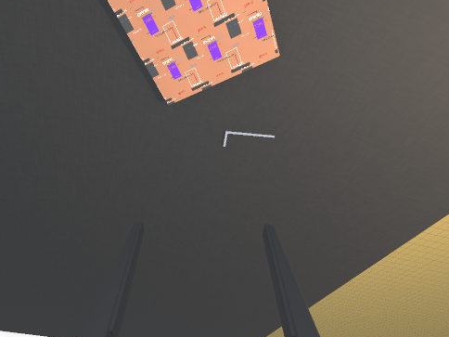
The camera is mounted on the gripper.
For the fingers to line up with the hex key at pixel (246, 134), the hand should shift six centimetres right.
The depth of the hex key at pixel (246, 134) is thirty-five centimetres.
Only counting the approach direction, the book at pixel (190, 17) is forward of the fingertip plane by twenty-three centimetres.
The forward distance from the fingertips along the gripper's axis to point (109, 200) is twenty-six centimetres.
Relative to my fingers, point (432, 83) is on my right.
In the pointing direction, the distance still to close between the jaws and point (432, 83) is twenty-four centimetres.
